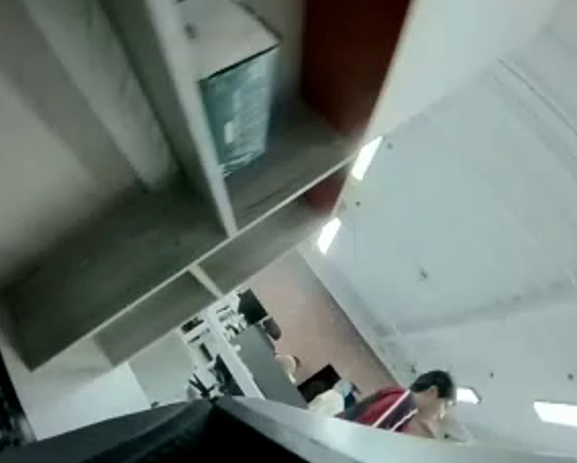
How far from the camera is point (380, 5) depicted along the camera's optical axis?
10.46 inches

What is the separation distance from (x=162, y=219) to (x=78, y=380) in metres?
0.307

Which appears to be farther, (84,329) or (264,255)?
(264,255)

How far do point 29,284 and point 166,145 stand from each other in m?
0.298

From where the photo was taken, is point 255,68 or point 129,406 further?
point 129,406

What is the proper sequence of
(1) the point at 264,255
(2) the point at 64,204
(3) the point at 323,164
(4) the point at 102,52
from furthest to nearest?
1. (1) the point at 264,255
2. (3) the point at 323,164
3. (2) the point at 64,204
4. (4) the point at 102,52

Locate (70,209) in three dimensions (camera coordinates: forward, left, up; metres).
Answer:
(0.308, 0.258, 0.032)

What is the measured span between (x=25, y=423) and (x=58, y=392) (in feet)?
0.328

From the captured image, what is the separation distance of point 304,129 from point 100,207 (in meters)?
0.306

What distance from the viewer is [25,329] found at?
32.1cm

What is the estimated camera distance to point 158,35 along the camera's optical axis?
0.136 metres

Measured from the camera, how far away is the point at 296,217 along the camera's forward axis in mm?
688

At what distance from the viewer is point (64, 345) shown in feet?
1.050

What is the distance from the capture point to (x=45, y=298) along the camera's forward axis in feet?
1.117

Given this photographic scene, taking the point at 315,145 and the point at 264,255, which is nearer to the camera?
the point at 315,145

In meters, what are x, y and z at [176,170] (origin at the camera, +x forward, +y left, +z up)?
(0.382, 0.144, 0.083)

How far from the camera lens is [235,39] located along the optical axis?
20.0 cm

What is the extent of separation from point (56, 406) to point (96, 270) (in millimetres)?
205

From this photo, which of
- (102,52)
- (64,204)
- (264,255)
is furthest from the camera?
(264,255)

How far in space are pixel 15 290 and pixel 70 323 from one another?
0.120m

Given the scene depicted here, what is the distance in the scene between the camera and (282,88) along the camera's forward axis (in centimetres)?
42.1

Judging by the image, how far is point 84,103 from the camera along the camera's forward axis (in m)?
0.228

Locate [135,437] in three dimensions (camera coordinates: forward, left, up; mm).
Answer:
(61, 36, -53)
